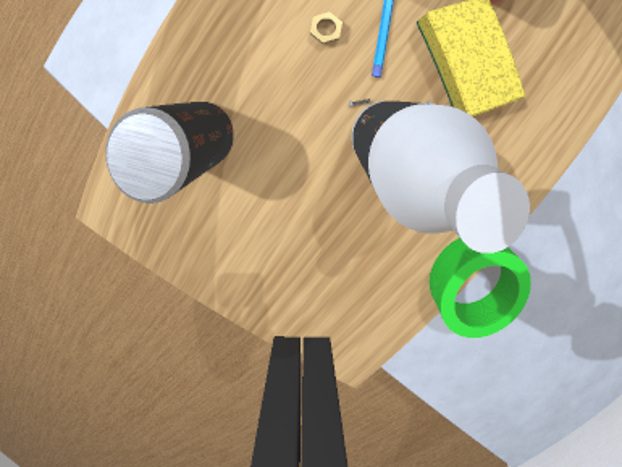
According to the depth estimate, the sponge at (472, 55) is 24 cm from the camera.
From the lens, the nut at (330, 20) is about 27 cm away.
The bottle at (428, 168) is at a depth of 14 cm.
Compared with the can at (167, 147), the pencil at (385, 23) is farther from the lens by 6 cm.
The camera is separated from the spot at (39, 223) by 106 cm.
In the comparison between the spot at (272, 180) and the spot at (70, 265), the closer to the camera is the spot at (272, 180).
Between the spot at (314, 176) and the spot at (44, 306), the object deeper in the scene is the spot at (44, 306).
